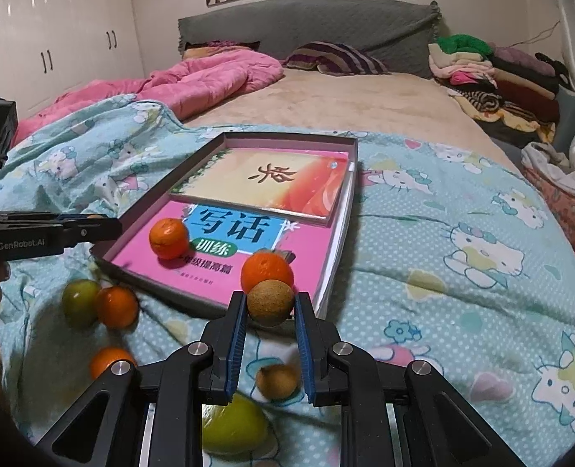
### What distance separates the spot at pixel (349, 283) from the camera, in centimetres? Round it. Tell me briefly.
The spot at pixel (349, 283) lies at roughly 20 centimetres from the camera.

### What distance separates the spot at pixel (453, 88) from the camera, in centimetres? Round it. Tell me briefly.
The spot at pixel (453, 88) lies at roughly 109 centimetres from the camera.

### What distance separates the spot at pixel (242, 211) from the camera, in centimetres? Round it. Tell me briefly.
The spot at pixel (242, 211) lies at roughly 28 centimetres from the camera.

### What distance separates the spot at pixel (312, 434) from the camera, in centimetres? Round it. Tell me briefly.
The spot at pixel (312, 434) lies at roughly 12 centimetres from the camera.

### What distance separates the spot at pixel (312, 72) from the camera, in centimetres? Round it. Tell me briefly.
The spot at pixel (312, 72) lies at roughly 130 centimetres from the camera.

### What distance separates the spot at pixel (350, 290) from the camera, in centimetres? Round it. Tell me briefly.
The spot at pixel (350, 290) lies at roughly 20 centimetres from the camera.

